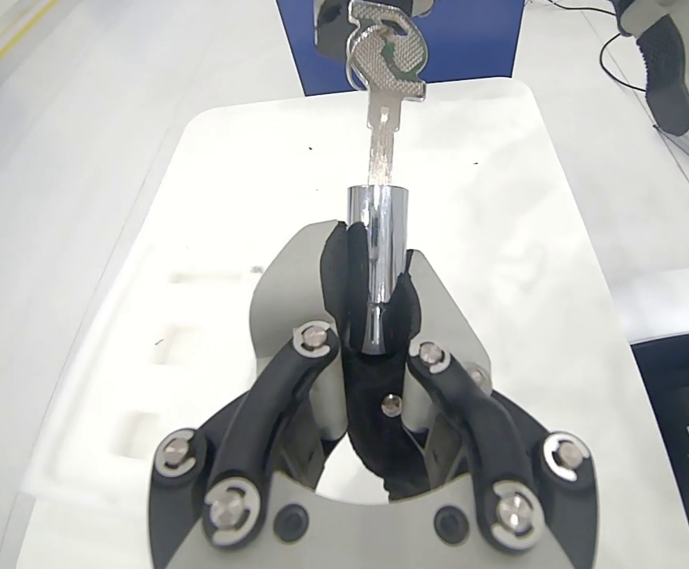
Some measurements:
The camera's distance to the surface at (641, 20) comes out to 112 millimeters.
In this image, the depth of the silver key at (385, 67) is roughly 109 millimeters.
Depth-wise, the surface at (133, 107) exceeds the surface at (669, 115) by 1758 millimeters.
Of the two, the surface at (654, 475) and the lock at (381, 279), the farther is the surface at (654, 475).
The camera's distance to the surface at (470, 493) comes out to 66 millimeters.
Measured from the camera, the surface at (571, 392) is 342 millimeters away.
